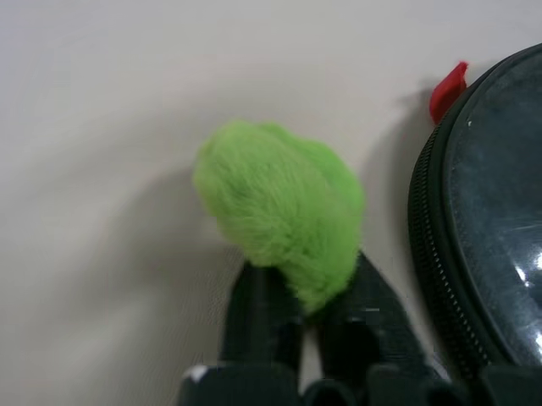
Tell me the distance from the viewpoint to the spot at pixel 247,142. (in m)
It's about 0.07 meters away.
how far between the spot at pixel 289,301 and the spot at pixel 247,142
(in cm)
About 3 centimeters, straight-line.
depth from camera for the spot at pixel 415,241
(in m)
The depth is 0.11 meters.
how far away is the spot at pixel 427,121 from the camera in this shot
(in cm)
15 centimeters or so.
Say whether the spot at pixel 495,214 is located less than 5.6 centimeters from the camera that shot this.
No
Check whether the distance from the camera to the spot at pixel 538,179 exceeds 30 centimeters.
No
